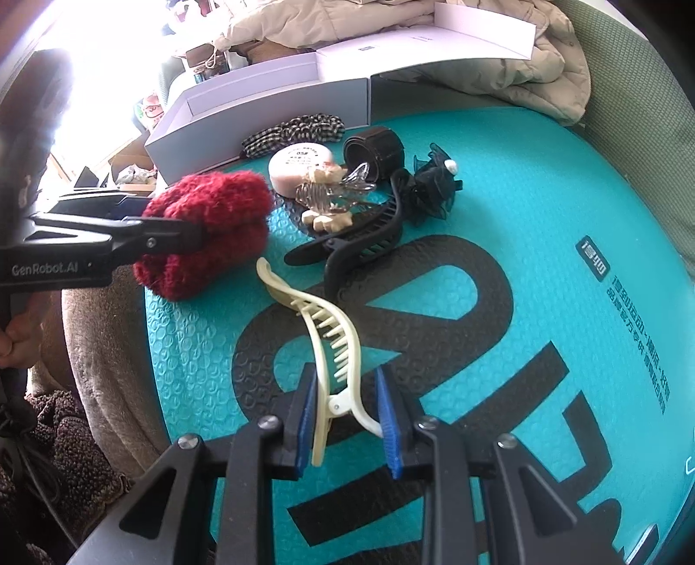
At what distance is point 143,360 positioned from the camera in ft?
0.486

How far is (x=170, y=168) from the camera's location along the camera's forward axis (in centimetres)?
20.0

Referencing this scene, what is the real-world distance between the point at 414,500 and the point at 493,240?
167 millimetres

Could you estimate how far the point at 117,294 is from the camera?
0.155 meters

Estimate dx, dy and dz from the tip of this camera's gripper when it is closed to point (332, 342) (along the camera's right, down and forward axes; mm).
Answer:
(-8, -16, 3)

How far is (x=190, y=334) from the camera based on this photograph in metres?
0.141

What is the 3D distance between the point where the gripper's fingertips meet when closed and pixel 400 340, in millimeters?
33

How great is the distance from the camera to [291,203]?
18.3 centimetres

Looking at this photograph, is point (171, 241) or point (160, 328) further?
point (160, 328)

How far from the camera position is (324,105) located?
0.204 metres

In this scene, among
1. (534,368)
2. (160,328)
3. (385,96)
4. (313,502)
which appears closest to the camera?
(313,502)

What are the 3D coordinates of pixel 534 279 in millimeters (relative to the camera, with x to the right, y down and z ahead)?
(128, -14, 147)

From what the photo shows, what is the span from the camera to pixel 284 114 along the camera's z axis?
0.200 m

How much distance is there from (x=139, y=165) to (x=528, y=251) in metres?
1.043

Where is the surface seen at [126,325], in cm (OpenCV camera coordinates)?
(-16.7, 1.9, 15.3)

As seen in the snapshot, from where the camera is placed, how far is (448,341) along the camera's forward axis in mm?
135

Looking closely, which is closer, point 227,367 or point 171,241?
point 171,241

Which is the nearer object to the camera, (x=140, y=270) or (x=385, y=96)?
(x=140, y=270)

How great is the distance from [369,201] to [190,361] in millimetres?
160

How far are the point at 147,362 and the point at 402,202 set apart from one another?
205 millimetres

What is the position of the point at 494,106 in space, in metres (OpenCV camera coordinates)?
(0.222, -0.290, 0.274)

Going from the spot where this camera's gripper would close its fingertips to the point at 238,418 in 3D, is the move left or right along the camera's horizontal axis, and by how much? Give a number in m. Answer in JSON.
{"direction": "left", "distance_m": 0.056}

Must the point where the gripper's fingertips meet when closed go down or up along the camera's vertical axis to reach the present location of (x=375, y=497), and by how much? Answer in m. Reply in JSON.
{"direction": "down", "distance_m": 0.057}

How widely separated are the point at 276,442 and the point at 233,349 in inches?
3.15

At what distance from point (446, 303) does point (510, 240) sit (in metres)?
0.078

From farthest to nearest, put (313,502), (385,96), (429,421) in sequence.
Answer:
1. (385,96)
2. (313,502)
3. (429,421)

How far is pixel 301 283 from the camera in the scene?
15.4 cm
